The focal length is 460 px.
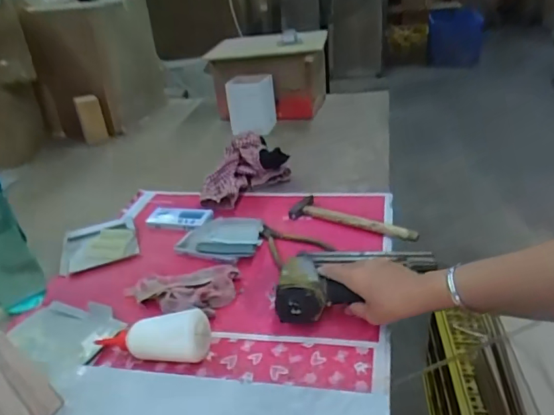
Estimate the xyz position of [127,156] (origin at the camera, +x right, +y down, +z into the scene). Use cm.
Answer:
(-45.1, -15.3, 141.0)

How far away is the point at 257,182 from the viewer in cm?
104.1

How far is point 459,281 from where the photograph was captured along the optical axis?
511mm

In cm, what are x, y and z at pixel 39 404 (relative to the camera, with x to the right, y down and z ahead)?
(-26.7, 22.1, 52.6)

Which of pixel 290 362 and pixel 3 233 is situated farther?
pixel 3 233

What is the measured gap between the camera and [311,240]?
82.1cm

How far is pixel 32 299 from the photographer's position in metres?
0.770

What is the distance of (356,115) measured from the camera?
61.57 inches

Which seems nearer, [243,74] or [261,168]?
[261,168]

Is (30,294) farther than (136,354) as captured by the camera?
Yes

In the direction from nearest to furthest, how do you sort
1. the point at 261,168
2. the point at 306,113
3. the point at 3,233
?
the point at 3,233
the point at 261,168
the point at 306,113

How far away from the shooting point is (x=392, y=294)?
21.82 inches

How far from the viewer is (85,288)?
0.767m

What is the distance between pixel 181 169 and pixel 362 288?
3.283ft

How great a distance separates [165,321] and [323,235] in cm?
36.8

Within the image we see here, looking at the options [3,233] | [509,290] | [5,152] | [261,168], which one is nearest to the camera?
[509,290]

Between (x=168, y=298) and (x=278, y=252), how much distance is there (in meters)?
0.205

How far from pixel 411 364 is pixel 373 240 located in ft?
2.223

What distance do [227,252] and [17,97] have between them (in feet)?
2.740

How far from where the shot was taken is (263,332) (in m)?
0.635

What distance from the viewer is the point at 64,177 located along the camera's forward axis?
1.348 metres

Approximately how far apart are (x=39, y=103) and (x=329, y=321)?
1226 millimetres

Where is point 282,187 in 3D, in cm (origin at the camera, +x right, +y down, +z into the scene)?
(1.4, -4.4, 103.9)
